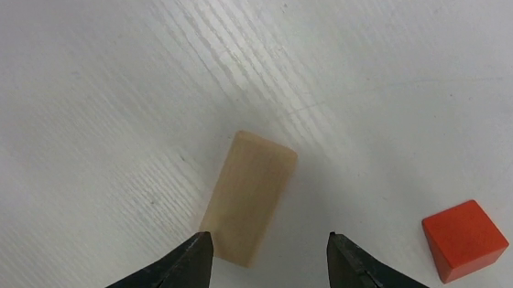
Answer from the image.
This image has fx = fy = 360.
To find the red cube at 463,240 in the image after spotting the pale tan oblong block at 248,197, should I look left or right? Answer: Right.
Exchanging the red cube at 463,240 with the pale tan oblong block at 248,197, does the red cube at 463,240 travel toward the image's left or right side? Answer: Left.
